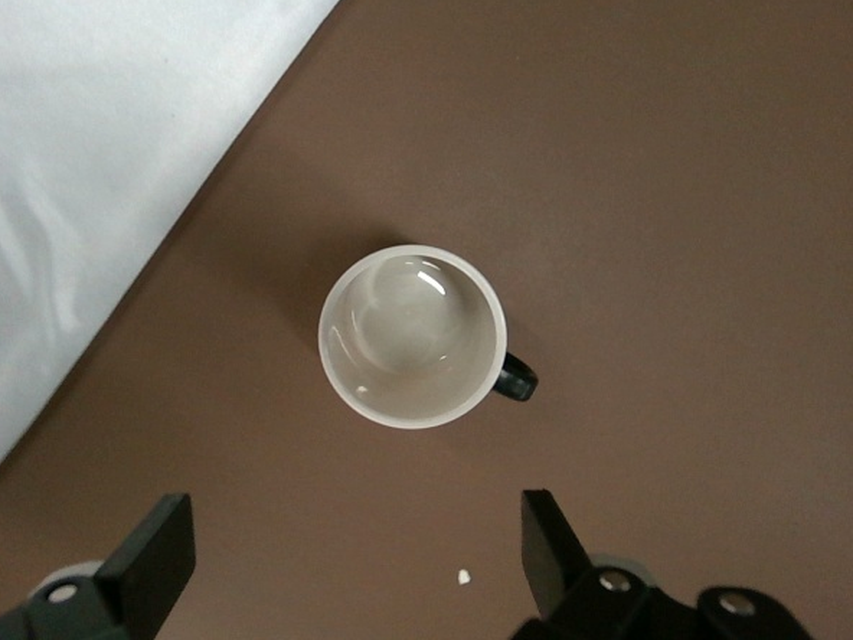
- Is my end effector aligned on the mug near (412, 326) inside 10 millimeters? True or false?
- False.
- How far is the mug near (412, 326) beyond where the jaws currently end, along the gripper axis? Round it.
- About 0.20 meters.
